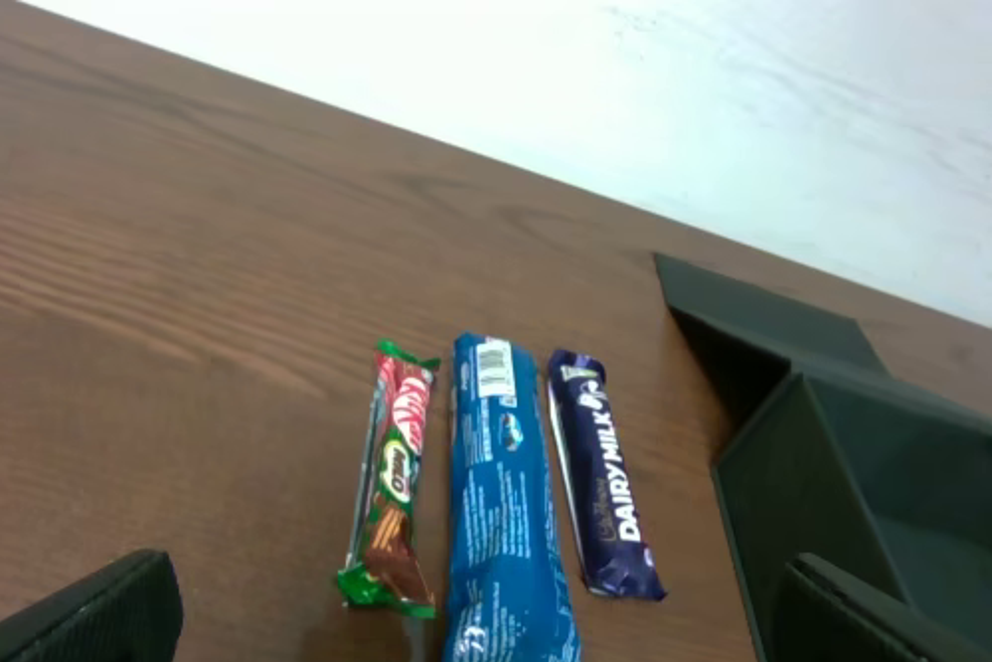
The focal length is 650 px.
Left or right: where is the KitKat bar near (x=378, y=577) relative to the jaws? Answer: left
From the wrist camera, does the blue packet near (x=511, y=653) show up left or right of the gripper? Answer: right
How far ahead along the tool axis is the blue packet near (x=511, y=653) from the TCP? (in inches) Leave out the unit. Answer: 3.0
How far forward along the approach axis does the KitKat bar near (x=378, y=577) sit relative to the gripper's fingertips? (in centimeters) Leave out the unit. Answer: 10.2
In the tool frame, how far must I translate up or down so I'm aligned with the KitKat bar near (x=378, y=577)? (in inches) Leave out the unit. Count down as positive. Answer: 3.9
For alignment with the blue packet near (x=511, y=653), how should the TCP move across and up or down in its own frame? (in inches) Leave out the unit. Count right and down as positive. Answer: (0.6, 4.2)
